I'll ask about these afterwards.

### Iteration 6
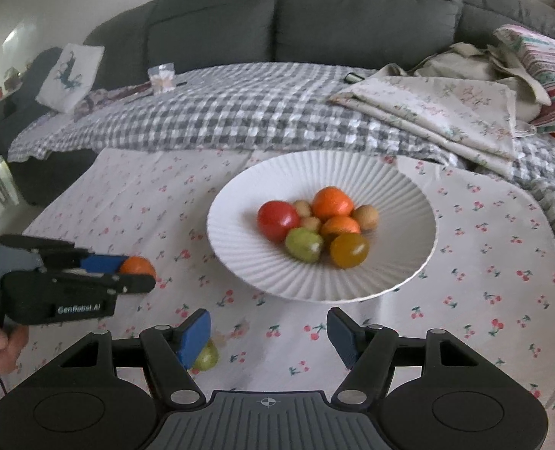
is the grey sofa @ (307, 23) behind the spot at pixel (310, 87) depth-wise yes

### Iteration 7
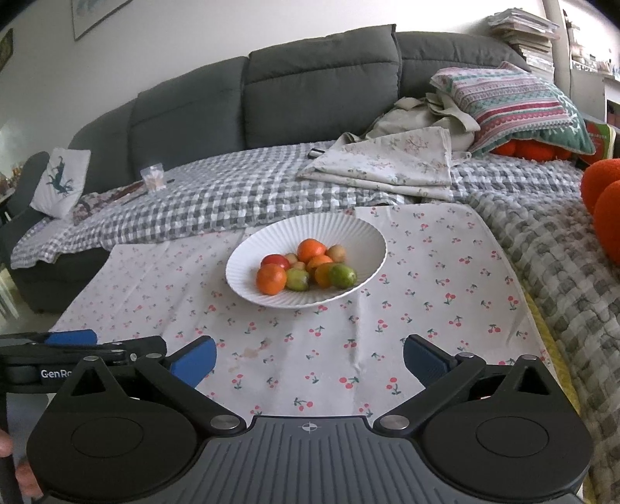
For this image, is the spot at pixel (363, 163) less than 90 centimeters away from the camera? yes
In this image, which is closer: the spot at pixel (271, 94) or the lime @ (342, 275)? the lime @ (342, 275)
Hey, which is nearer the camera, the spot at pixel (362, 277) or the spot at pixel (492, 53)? the spot at pixel (362, 277)
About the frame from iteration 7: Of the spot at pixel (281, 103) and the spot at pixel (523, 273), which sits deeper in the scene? the spot at pixel (281, 103)
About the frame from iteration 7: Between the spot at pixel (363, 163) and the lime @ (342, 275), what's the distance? 36.3 centimeters
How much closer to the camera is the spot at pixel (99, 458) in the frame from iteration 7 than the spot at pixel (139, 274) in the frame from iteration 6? 19.4 centimeters
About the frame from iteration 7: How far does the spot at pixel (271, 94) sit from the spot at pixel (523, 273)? 98.3 centimeters
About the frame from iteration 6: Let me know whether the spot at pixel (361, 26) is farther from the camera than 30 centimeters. yes
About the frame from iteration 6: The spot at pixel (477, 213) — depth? 27.2 centimeters
